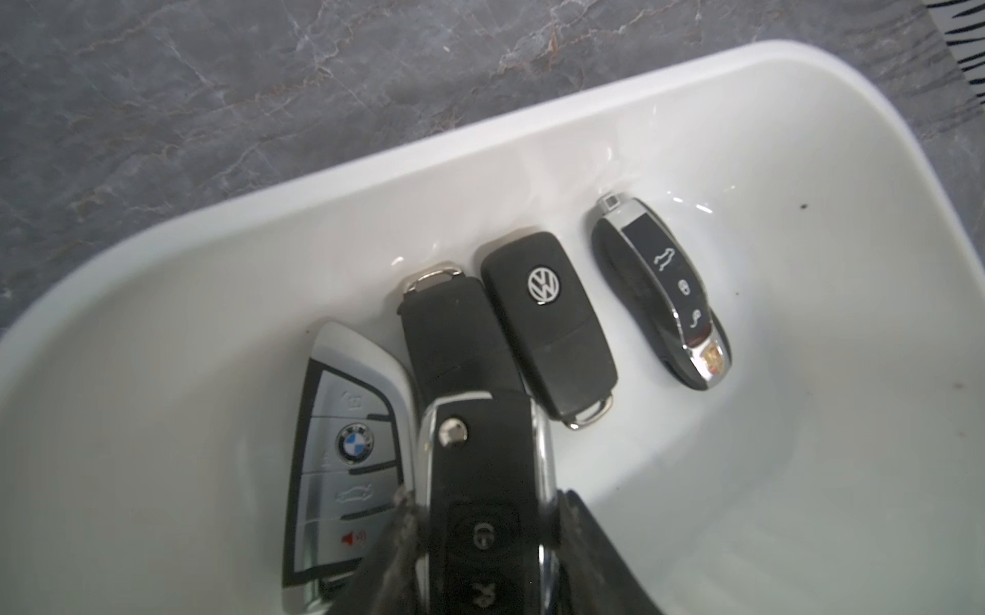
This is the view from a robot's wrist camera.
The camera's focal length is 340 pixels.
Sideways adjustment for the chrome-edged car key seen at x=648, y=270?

Right: 62 mm.

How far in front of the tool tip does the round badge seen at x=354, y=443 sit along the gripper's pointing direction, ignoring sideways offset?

15 mm.

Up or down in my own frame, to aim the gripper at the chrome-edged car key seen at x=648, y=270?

Up.

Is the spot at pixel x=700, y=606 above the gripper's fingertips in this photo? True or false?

False.

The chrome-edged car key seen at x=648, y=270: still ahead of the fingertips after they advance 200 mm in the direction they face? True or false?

False.

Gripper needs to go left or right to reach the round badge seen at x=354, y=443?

Left.

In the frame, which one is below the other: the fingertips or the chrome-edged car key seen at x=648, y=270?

The fingertips.

